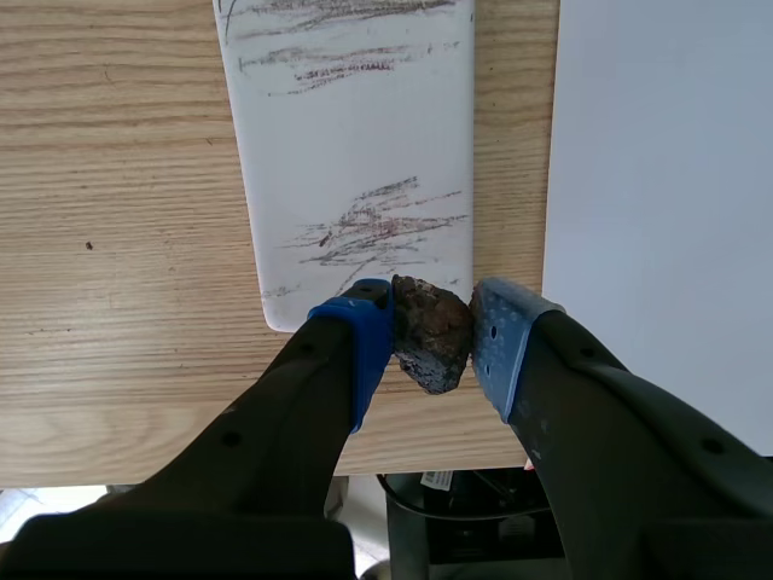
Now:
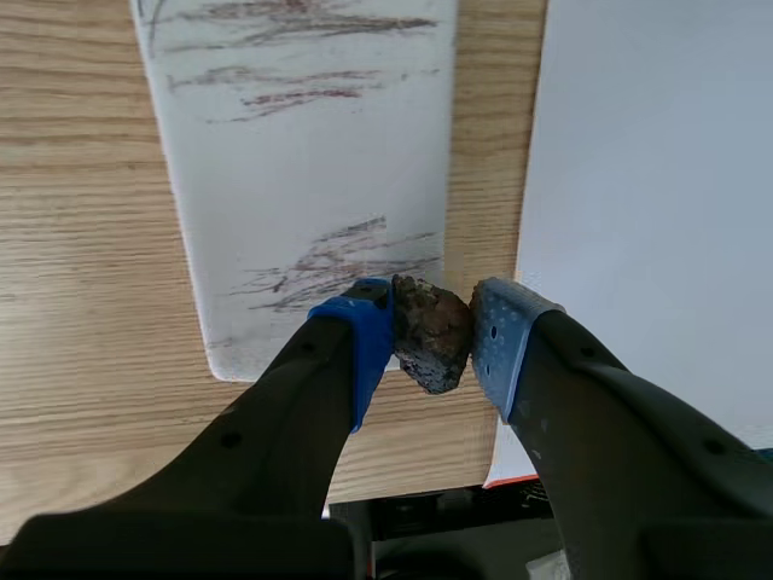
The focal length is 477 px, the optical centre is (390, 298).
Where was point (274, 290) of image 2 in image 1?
[320, 244]
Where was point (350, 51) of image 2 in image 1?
[383, 30]
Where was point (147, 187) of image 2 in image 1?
[222, 160]
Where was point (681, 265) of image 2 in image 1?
[720, 235]
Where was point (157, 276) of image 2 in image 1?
[226, 238]
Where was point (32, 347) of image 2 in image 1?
[124, 299]
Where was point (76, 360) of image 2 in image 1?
[158, 313]
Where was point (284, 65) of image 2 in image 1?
[329, 45]
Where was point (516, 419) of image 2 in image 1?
on the gripper
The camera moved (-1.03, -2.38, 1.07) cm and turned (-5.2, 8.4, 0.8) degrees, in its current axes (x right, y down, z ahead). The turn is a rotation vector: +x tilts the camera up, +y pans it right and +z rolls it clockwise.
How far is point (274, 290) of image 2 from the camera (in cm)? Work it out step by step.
Same point in image 1: (320, 244)
Lens distortion: small
Without the rotation = (320, 244) rotated by (5.2, -8.4, -0.8) degrees = (244, 198)
Shift in y = 198 − 290 = -92 px
Pixels from centre = 198 − 298 = -100 px
Depth = (focal length × move down − pixels from centre × move ahead) ÷ shift = (477 × (-2.38) − (-100) × 1.07) ÷ (-92) = (-1135.26 − (-107)) ÷ (-92) = -1028.26 ÷ (-92) = 11.2 cm
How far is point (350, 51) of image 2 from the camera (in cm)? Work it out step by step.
Same point in image 1: (383, 30)
Lens distortion: small
Without the rotation = (383, 30) rotated by (5.2, -8.4, -0.8) degrees = (305, -34)
Shift in y = -34 − 51 = -85 px
Pixels from centre = -34 − 298 = -332 px
Depth = (focal length × move down − pixels from centre × move ahead) ÷ shift = (477 × (-2.38) − (-332) × 1.07) ÷ (-85) = (-1135.26 − (-355.24)) ÷ (-85) = -780.02 ÷ (-85) = 9.2 cm
